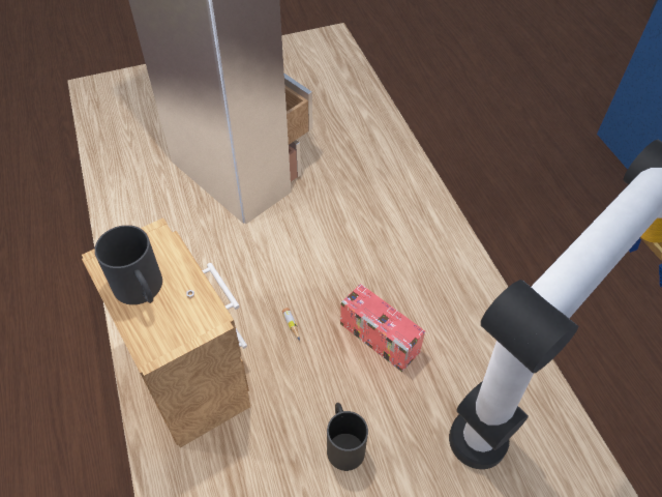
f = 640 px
The box at [382, 327] lies at roughly 1.35 m from the camera.
The 3D distance between the spot at pixel [363, 324] and the box at [382, 327] comes to 0.05 m.
The depth of the spot at pixel [582, 428] is 1.33 m.
